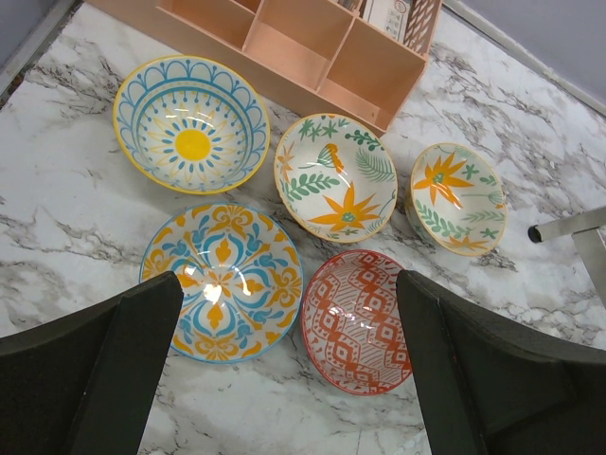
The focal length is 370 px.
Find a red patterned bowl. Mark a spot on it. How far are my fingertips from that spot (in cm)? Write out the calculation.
Where the fingertips would meet: pixel (288, 278), depth ~ 14.9 cm
Red patterned bowl: pixel (350, 319), depth ~ 35.4 cm
Ahead = object depth - fingertip depth = 35.4 - 14.9 = 20.5 cm
Right of the fingertips ~ 4.9 cm
Down from the fingertips ~ 6.5 cm
Straight-line distance = sqrt(ahead**2 + right**2 + down**2) = sqrt(20.5**2 + 4.9**2 + 6.5**2) = 22.1 cm
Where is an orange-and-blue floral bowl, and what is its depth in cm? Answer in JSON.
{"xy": [234, 261], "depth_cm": 32.7}
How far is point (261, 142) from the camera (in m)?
0.319
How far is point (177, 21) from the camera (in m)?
0.331
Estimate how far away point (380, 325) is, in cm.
35.3
